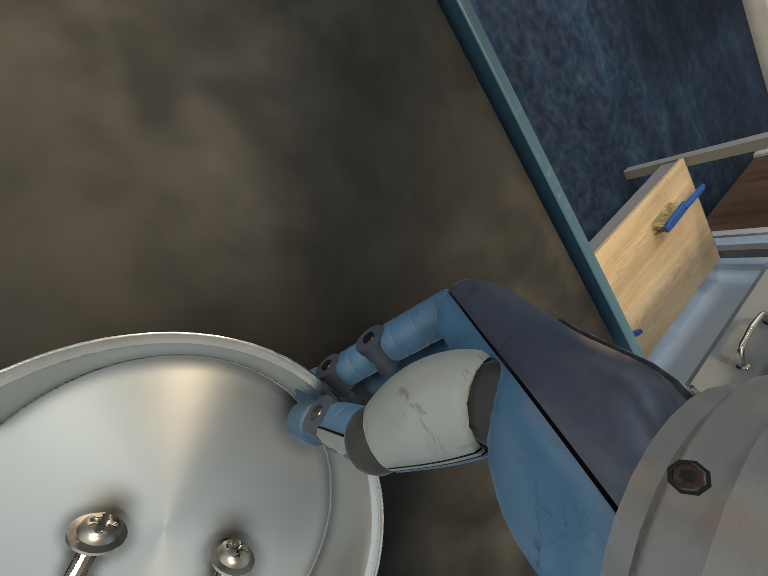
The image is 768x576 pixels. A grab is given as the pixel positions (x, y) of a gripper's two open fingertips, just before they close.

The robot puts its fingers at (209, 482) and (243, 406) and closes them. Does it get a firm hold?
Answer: No

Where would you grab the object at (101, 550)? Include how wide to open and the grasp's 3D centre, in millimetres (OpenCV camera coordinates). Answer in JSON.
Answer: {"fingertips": [[80, 565], [130, 476]], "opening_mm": 29, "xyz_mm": [-94, 78, 124]}

